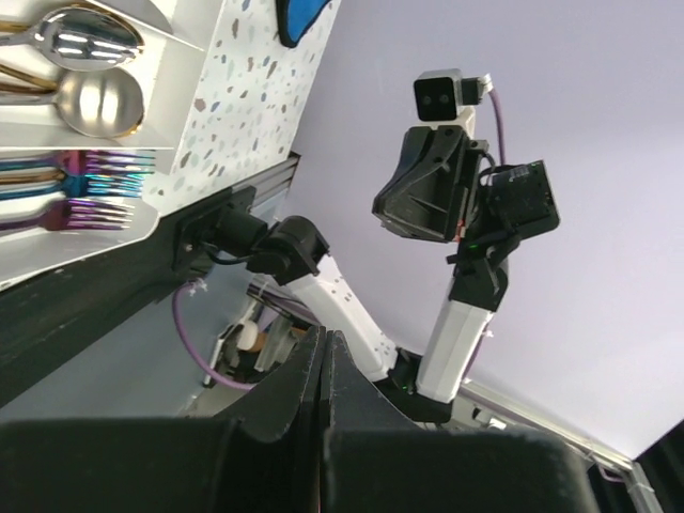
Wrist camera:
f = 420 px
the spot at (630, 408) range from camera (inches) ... 33.3
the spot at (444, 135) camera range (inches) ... 14.3
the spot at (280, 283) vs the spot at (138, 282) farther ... spot at (280, 283)
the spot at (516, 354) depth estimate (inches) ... 34.0
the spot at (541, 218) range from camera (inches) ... 16.6
